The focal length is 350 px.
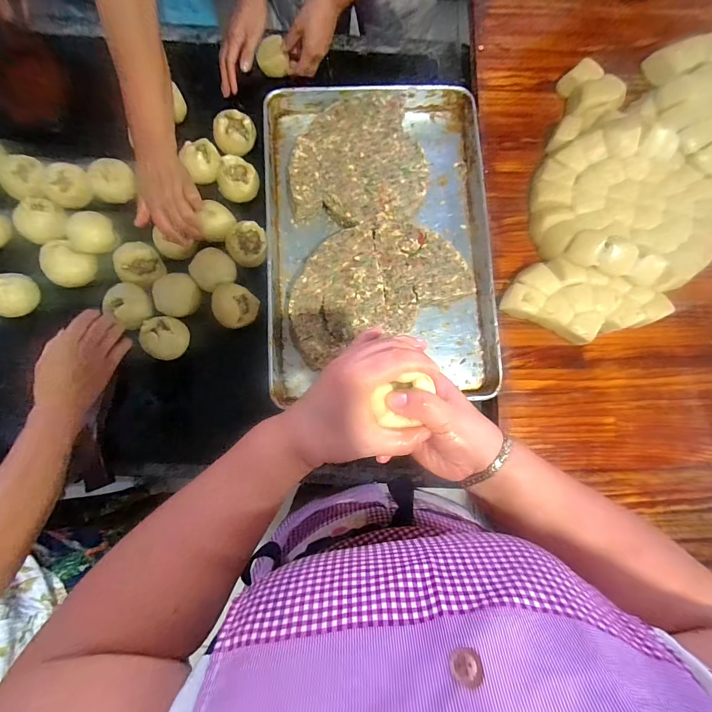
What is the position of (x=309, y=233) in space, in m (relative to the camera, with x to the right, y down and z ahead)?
(-0.090, -0.237, 0.679)

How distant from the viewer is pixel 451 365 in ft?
2.15

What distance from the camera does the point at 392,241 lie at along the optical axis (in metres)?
0.62

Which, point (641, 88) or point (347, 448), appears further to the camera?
point (641, 88)

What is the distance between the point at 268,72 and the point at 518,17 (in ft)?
1.70

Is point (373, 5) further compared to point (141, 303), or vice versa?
point (373, 5)

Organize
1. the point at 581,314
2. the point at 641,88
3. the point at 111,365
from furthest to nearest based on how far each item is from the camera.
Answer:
the point at 641,88 > the point at 581,314 > the point at 111,365

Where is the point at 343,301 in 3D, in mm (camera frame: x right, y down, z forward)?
(-23, -95, 611)

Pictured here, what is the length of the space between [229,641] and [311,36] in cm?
85.2

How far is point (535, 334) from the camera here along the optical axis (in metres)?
0.63

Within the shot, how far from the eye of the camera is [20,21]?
2.266ft

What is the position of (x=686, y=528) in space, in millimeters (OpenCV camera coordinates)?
(575, 301, 609)

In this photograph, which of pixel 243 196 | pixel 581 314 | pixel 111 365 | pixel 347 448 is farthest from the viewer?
pixel 243 196

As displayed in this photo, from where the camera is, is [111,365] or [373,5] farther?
[373,5]

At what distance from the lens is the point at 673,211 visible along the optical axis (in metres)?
0.62

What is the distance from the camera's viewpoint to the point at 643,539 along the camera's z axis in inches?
11.17

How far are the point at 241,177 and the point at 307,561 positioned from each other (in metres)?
0.64

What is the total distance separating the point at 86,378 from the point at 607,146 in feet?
2.98

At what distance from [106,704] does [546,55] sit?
1.08 metres

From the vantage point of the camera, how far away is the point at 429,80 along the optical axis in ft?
2.44

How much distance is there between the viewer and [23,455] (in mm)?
399

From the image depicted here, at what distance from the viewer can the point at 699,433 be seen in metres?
0.63

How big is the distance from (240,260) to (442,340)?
1.299 ft
